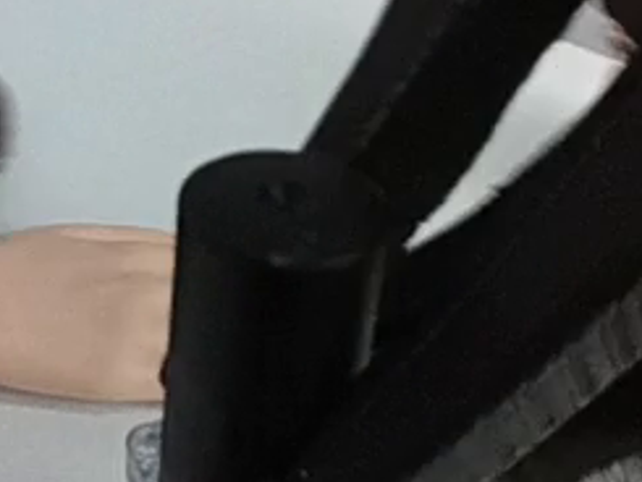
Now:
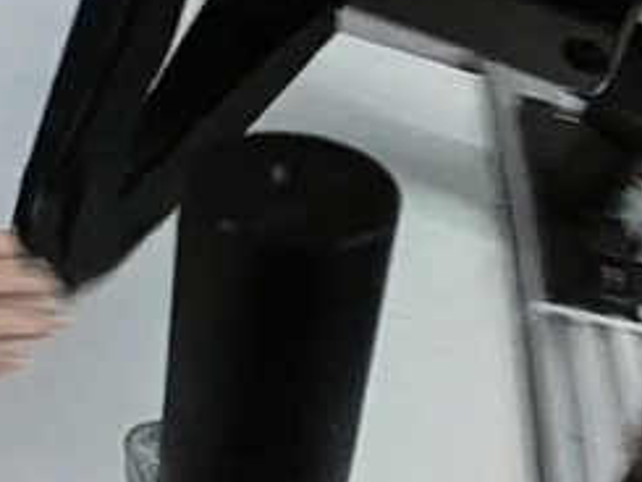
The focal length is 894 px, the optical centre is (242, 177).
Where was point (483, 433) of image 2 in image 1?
out of view
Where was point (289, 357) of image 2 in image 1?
on the gripper
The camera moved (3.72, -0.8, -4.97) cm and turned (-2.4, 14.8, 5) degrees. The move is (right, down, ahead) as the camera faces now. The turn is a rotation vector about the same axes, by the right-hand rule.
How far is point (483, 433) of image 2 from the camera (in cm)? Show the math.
Match in image 1: out of view, so can't triangulate
Depth by eye: about 42.5 cm
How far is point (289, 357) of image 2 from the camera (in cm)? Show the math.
Match in image 1: it moves with the camera, so can't triangulate
Depth by eye: about 6.0 cm
